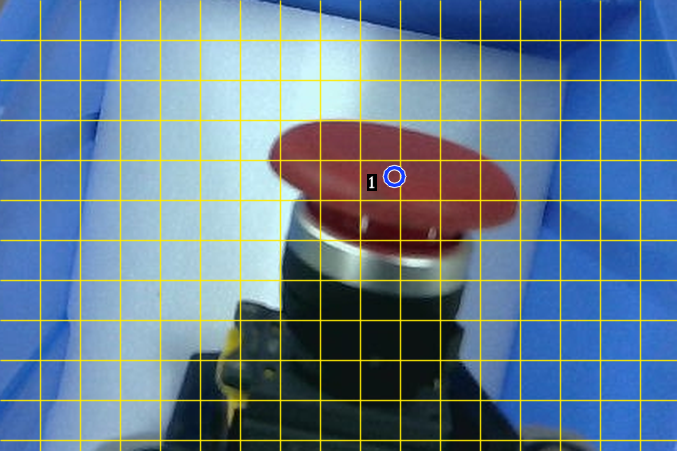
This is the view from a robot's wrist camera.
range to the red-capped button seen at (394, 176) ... 124 millimetres
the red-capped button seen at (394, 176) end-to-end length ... 43 millimetres
